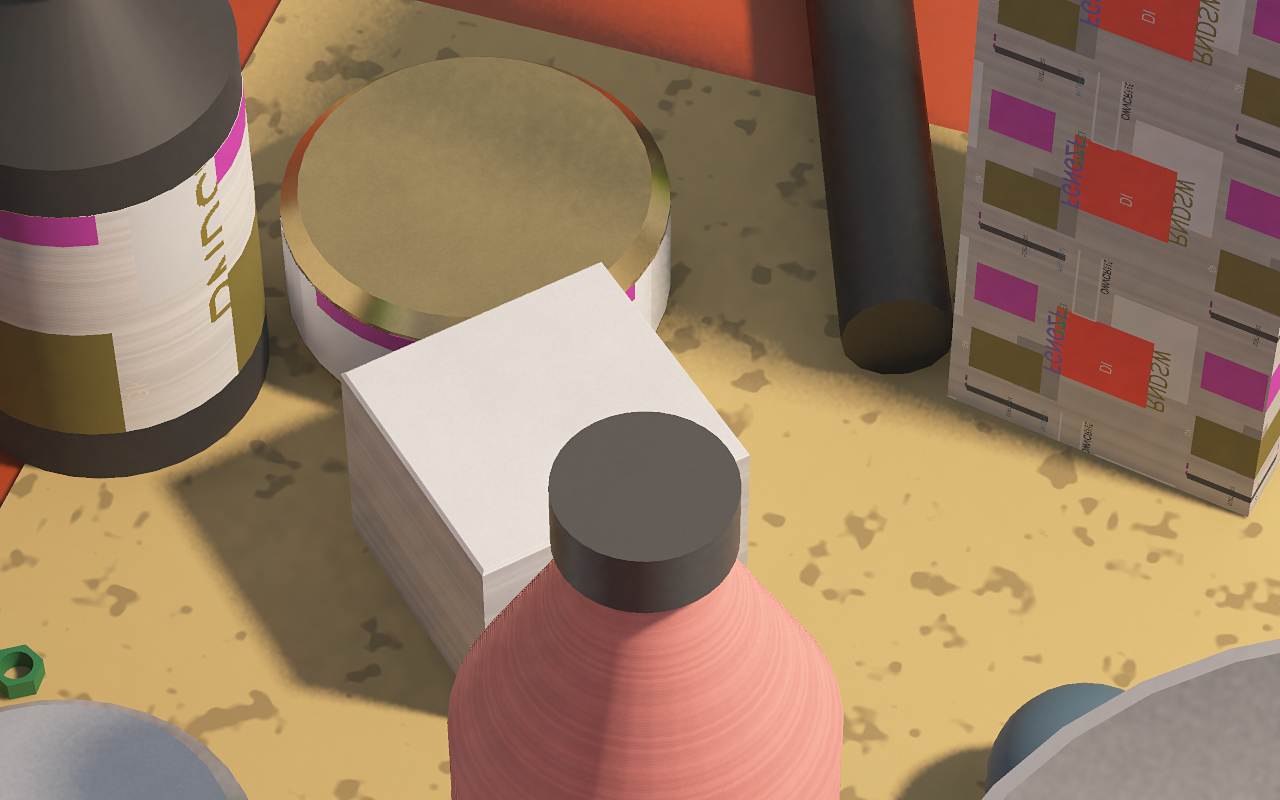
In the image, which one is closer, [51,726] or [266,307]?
[51,726]

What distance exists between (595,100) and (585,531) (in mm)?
304

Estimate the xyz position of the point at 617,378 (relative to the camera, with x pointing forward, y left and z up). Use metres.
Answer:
(0.890, 0.005, 0.004)

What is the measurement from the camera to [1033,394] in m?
0.937

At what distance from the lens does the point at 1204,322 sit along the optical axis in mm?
894

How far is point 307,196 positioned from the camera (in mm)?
945

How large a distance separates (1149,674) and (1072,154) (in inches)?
4.38

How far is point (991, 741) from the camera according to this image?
0.894 meters

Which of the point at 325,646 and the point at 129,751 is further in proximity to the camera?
the point at 325,646

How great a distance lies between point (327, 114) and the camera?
96.2cm

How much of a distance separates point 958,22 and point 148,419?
22.7cm

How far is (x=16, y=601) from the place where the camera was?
918 millimetres

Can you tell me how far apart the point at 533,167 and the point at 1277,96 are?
0.184 meters

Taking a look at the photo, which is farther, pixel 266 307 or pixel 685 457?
pixel 266 307

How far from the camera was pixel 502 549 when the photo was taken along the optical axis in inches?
33.91

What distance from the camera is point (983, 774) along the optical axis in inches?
35.00

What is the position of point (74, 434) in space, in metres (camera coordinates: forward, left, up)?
(0.928, 0.120, -0.007)
